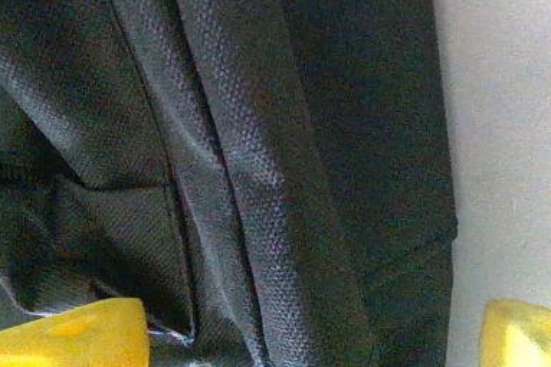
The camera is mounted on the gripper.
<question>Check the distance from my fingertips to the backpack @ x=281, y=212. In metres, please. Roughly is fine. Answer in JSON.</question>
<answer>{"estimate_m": 0.02}</answer>
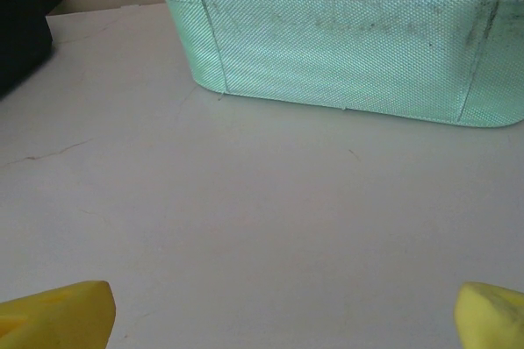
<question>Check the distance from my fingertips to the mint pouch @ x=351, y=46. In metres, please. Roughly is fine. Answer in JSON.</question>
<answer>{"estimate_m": 0.15}</answer>
